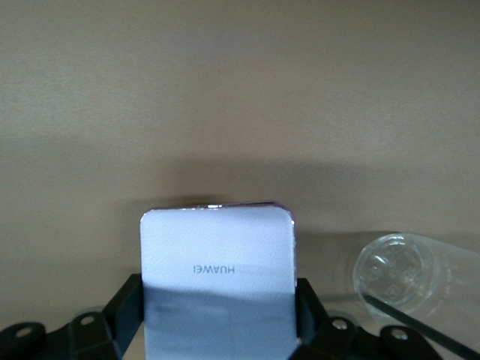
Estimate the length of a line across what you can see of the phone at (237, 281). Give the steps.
True size ≈ 7.2 cm
Opposite edges: (143, 285), (295, 280)
Size in the image = sqrt((295 - 143)^2 + (285 - 280)^2) = 152 px
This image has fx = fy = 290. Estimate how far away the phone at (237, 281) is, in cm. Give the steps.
Depth = focal length * true size / size in the image = 290 * 7.2 / 152 = 13.7 cm
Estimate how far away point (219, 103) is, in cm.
17.4
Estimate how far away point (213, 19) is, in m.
0.167
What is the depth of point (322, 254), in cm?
19.8
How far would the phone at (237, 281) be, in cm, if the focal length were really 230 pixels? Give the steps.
Depth = focal length * true size / size in the image = 230 * 7.2 / 152 = 10.9 cm
